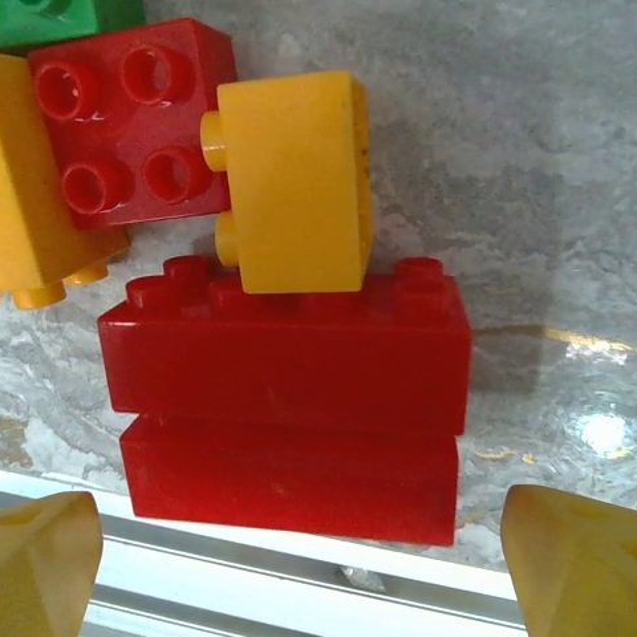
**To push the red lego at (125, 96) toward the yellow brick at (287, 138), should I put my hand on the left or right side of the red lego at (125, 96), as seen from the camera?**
left

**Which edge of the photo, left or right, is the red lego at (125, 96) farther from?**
right

